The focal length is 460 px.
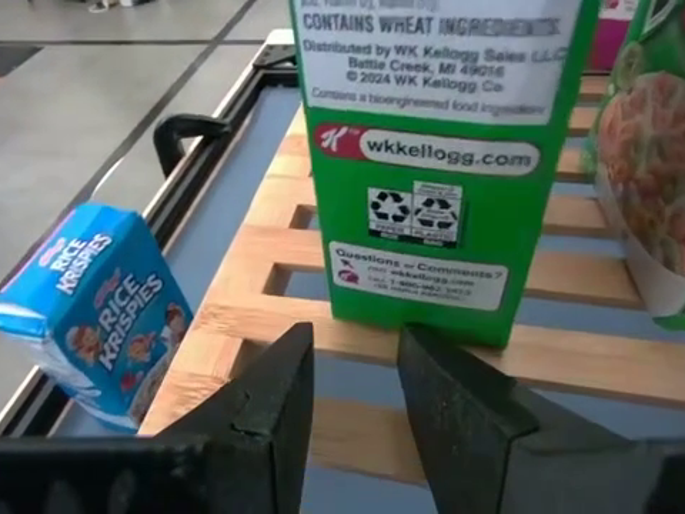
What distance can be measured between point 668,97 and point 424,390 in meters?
0.085

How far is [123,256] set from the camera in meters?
0.219

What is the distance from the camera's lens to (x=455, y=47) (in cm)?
6.6

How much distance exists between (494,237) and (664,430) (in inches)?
9.23

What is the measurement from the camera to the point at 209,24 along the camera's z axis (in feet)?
9.945

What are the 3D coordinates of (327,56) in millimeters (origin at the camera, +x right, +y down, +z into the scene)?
(-2, -31, 72)

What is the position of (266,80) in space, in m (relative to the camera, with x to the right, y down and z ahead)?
(-0.094, -0.216, 0.563)

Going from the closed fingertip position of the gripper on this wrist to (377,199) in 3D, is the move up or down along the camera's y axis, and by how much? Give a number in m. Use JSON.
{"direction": "up", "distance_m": 0.031}

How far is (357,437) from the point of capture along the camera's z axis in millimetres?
105

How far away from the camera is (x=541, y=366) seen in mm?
107

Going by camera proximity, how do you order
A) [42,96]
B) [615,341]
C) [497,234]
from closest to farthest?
[497,234]
[615,341]
[42,96]

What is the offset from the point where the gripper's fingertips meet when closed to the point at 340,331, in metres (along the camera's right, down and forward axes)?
(-0.005, -0.001, 0.006)

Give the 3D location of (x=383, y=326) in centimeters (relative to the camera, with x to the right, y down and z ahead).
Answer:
(1.0, 1.7, 11.5)

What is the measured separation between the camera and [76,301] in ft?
0.634

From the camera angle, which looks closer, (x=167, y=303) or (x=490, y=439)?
(x=490, y=439)

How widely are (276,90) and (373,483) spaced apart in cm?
45.3

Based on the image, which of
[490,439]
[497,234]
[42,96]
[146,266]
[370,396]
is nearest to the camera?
[490,439]

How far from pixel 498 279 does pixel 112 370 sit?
0.646 feet

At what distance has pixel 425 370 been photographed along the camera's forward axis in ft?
0.286

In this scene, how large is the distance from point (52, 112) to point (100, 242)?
2676 millimetres

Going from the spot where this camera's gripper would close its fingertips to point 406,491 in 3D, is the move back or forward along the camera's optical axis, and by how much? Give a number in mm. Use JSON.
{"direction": "forward", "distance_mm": 131}

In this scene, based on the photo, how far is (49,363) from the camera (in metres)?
0.198

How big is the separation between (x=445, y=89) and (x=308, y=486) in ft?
0.757

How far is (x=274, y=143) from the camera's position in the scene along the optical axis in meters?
0.474

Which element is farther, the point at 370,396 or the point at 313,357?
the point at 370,396

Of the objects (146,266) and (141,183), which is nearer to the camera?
(146,266)

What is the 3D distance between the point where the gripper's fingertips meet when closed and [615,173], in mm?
85
